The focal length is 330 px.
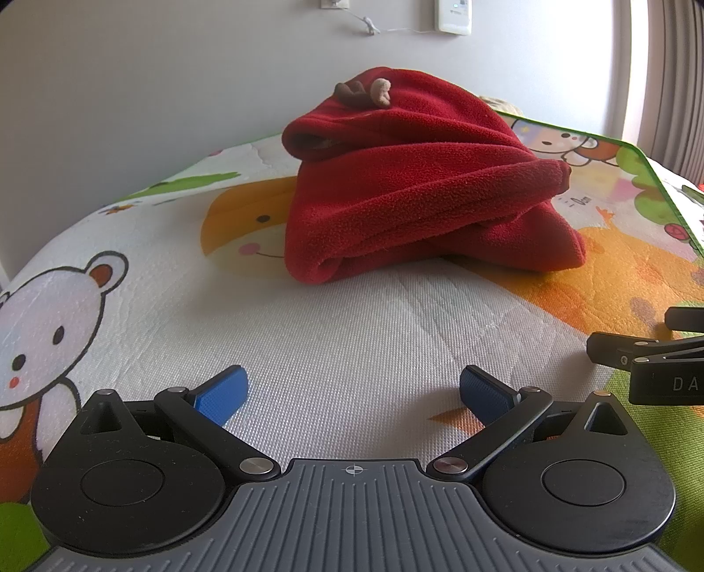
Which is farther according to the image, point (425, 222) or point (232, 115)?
point (232, 115)

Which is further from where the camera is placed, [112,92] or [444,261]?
[112,92]

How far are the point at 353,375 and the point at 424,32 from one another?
3.754ft

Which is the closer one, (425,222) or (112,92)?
(425,222)

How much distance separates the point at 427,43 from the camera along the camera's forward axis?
0.849m

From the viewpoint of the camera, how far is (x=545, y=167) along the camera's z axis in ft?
0.460

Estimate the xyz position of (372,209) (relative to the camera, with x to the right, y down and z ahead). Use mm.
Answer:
(9, -37, 148)

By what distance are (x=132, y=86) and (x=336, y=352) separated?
1070 millimetres

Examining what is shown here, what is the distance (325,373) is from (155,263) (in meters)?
0.186

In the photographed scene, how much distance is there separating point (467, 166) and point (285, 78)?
911 mm

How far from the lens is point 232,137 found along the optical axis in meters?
0.900

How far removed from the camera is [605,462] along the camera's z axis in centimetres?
5.0

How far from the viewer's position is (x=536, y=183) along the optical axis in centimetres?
14.3

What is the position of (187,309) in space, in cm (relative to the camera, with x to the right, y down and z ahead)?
(-10.6, 1.2, 19.2)

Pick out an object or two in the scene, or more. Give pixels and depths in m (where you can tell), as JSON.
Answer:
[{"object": "grey wall", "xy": [154, 88], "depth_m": 0.720}, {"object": "red fleece", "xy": [418, 188], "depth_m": 0.149}, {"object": "white bear", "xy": [48, 317]}]

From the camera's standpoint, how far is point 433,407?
0.134 meters

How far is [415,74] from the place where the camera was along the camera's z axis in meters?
0.266

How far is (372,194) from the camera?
181 mm
